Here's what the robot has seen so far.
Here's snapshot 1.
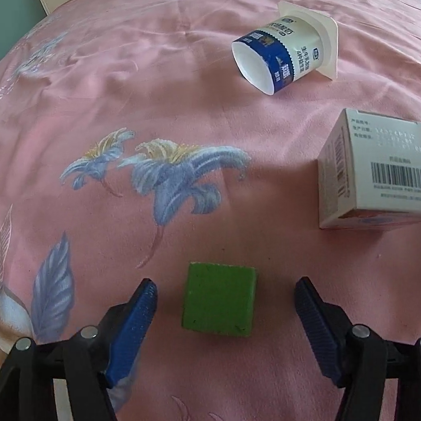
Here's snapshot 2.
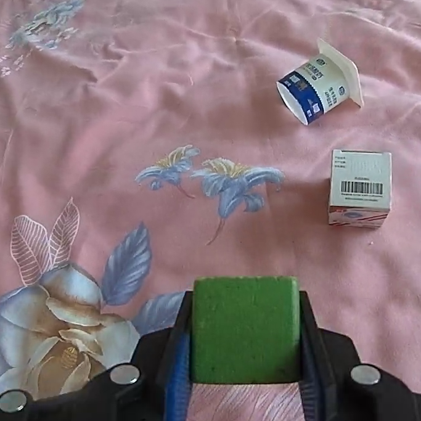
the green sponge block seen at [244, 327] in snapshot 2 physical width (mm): 28
